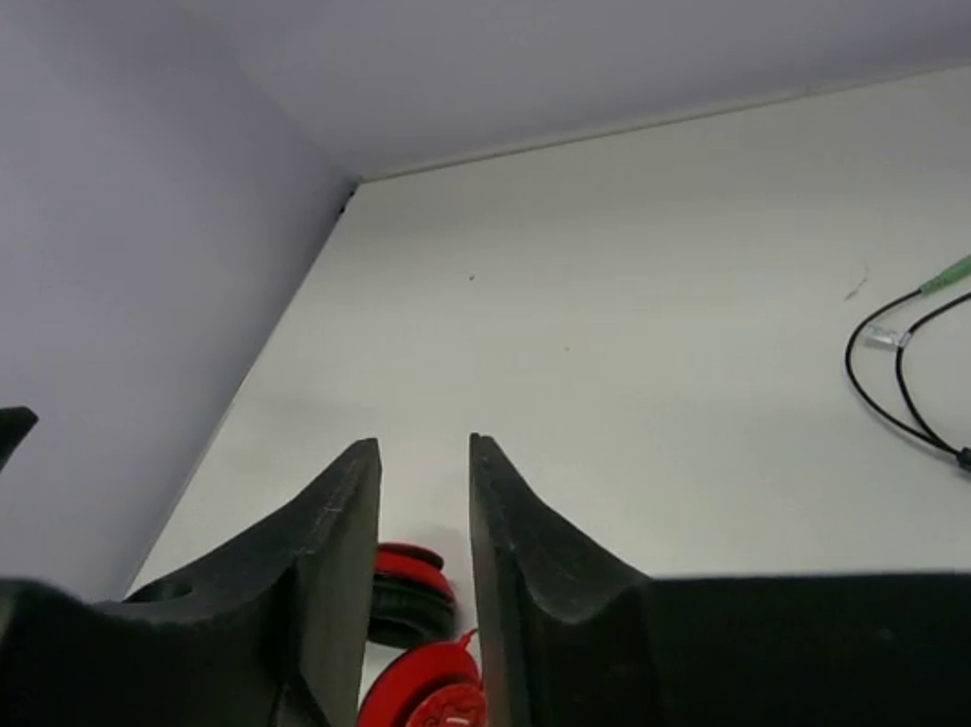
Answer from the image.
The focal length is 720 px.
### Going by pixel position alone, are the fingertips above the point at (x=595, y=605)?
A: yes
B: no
A

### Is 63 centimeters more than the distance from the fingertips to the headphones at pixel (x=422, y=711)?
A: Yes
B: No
A

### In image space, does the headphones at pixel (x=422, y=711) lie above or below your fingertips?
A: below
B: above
A

